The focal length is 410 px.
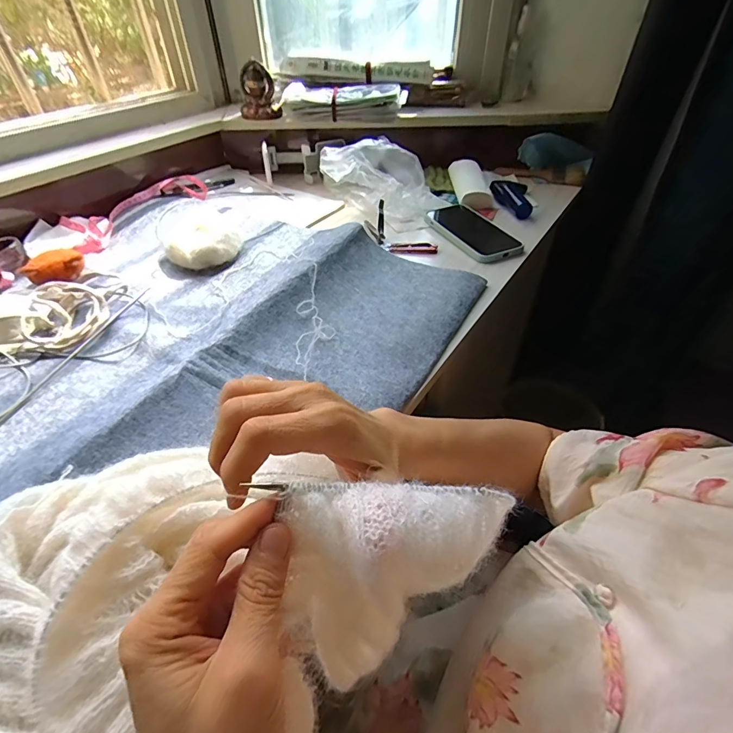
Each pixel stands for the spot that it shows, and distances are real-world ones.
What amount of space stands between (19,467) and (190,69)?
2.590ft

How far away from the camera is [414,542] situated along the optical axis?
171 mm

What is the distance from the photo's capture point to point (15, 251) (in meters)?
0.579

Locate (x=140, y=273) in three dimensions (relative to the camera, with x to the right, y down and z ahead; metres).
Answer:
(-0.300, -0.124, 0.551)

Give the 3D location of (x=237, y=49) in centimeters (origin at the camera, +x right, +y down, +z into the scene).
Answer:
(-25.5, -62.5, 81.1)

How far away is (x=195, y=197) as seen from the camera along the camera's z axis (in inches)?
29.32

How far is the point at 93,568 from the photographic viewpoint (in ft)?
0.742

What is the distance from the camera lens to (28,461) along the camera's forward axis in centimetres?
33.8

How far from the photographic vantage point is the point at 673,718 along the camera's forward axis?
7.25 inches

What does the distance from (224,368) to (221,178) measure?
55.3 cm

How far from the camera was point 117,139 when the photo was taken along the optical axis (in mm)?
700

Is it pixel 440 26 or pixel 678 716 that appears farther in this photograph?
pixel 440 26

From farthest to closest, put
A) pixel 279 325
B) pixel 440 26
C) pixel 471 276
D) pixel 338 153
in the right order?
1. pixel 440 26
2. pixel 338 153
3. pixel 471 276
4. pixel 279 325

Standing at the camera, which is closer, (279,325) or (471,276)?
(279,325)

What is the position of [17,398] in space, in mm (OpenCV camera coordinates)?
(-340, 31, 405)

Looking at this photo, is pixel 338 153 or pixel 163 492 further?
pixel 338 153

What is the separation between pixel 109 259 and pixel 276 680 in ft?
2.064

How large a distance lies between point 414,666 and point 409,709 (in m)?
0.027

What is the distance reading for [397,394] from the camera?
38.8 centimetres

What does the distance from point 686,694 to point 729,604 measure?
0.155 feet

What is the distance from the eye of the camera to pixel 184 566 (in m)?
0.166

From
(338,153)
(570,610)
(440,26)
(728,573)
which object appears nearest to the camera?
(728,573)

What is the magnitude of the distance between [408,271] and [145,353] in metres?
0.334
